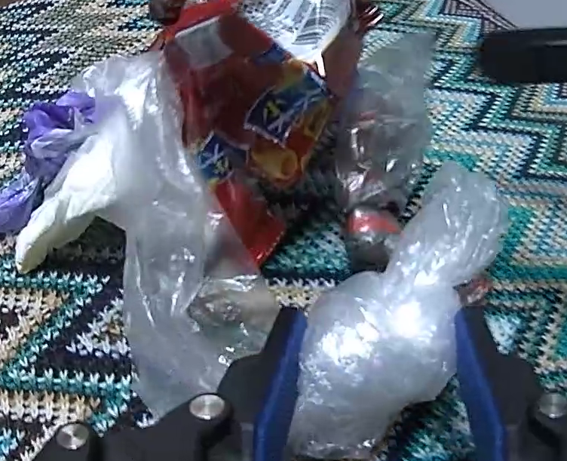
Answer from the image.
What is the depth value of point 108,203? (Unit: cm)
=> 15.3 cm
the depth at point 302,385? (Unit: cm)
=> 11.5 cm
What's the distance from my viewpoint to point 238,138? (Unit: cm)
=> 14.4 cm
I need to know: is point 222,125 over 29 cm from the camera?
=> no
